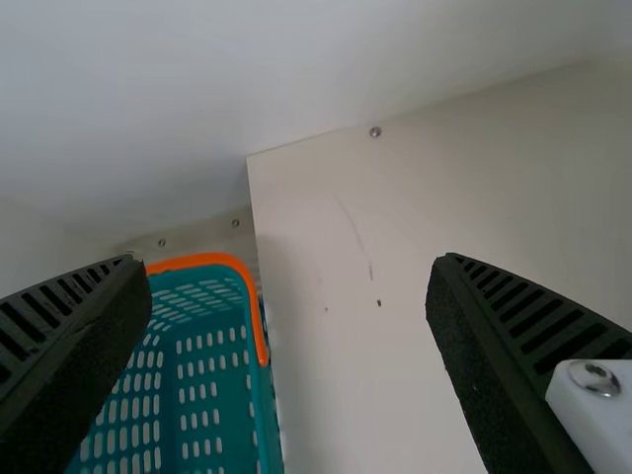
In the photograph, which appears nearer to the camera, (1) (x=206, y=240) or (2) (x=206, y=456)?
(2) (x=206, y=456)

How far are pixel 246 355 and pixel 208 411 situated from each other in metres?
0.095

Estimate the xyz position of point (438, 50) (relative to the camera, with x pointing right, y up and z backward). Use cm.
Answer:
(12.8, 18.8, -39.9)

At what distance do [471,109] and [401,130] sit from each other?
8.5cm

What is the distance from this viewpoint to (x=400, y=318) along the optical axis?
400 mm

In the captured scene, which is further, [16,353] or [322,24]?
[322,24]

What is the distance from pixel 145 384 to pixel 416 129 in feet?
1.652

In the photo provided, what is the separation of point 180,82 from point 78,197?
0.265 m

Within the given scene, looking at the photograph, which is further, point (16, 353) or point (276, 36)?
point (276, 36)

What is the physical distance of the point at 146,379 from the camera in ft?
1.795

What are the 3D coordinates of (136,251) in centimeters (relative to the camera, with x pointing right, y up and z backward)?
(-31.1, -3.6, -66.7)

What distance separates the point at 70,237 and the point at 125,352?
59.1 centimetres

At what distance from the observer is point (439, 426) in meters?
0.361

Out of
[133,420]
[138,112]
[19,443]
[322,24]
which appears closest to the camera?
[19,443]

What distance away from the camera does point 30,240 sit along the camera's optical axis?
528 mm

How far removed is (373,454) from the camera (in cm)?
36.6

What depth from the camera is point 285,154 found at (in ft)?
1.627

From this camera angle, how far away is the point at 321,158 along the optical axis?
482 millimetres

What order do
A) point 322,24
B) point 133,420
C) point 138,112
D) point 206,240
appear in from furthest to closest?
point 206,240
point 133,420
point 138,112
point 322,24

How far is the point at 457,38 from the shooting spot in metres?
0.388

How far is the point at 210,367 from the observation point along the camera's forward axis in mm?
577

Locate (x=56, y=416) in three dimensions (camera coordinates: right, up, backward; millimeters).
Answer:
(-49, -35, -72)

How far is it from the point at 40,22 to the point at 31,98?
0.094m
